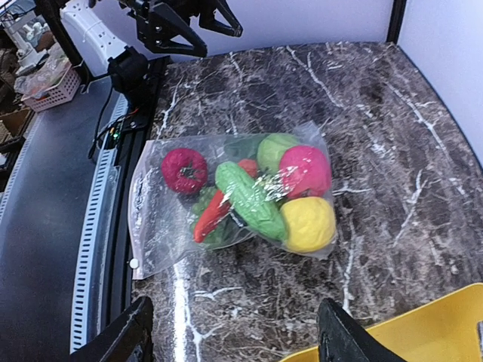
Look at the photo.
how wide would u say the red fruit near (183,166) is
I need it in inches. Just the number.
2.9
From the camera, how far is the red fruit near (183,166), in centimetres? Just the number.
40.7
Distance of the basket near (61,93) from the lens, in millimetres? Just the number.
664
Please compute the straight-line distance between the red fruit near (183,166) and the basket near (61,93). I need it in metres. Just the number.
0.592
